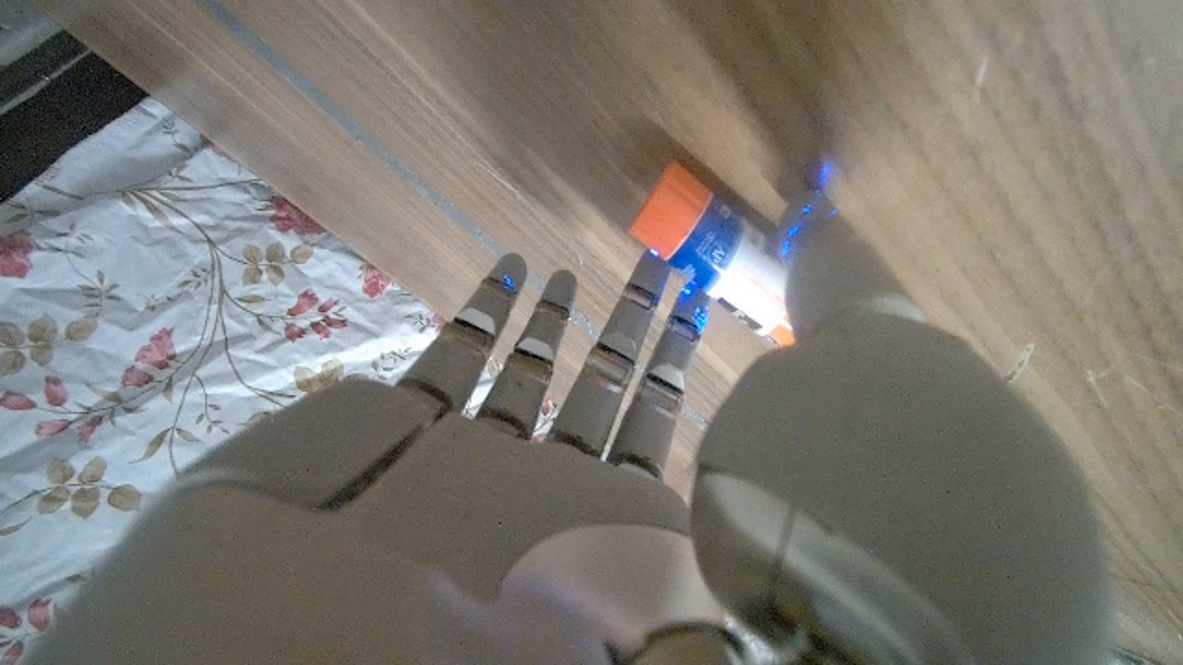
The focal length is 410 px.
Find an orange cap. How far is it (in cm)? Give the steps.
Location: (675, 204)
Edge pixels: (649, 198), (693, 225)
Size in the image = sqrt((693 - 649)^2 + (225 - 198)^2) = 52 px
True size ≈ 1.6 cm
Distance from the camera = focal length * true size / size in the image = 410 * 1.6 / 52 = 12.6 cm
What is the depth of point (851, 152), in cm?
11.1
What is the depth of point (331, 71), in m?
0.205
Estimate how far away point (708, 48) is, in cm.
11.0
